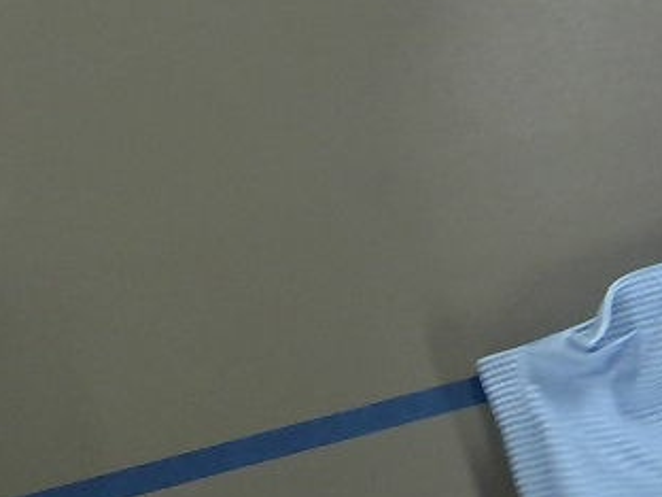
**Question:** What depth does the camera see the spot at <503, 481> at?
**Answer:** 35.4 centimetres.

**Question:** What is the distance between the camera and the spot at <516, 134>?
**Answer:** 39.5 centimetres.

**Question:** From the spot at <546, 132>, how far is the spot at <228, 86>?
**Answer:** 13.0 centimetres.

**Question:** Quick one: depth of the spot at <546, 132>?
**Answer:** 39.6 centimetres.

